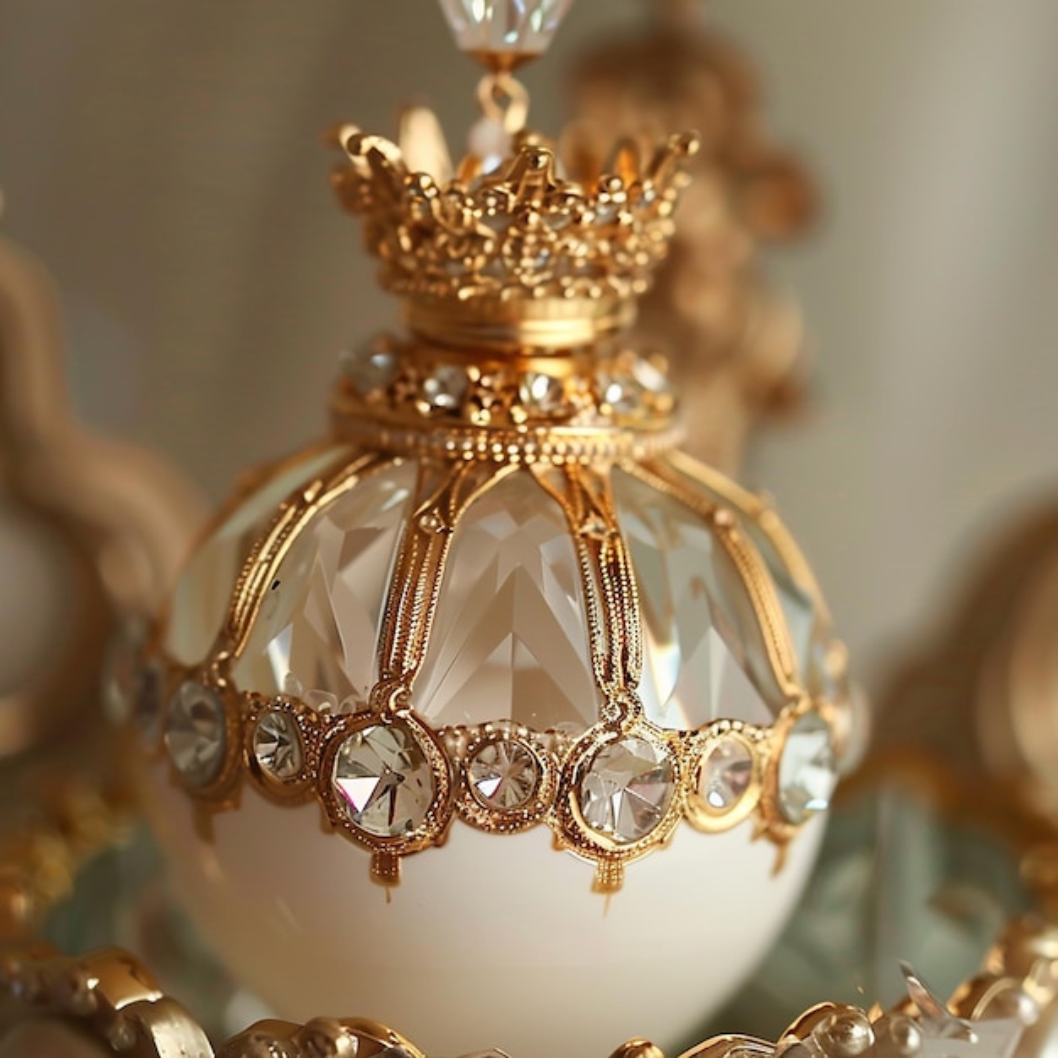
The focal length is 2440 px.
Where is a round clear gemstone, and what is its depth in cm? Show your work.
Location: (384, 779)
Edge pixels: (367, 727), (403, 835)
Size in the image = √((403 - 367)² + (835 - 727)²) = 114 px
True size ≈ 1.0 cm
Distance from the camera = focal length × true size / size in the image = 2440 × 1.0 / 114 = 21.4 cm
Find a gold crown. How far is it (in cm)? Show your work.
Location: (516, 225)
Edge pixels: (343, 205), (668, 239)
Size in the image = √((668 - 343)² + (239 - 205)²) = 327 px
True size ≈ 3.1 cm
Distance from the camera = focal length × true size / size in the image = 2440 × 3.1 / 327 = 23.1 cm
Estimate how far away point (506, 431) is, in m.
0.232
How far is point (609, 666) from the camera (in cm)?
22.2
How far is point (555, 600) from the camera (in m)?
0.224
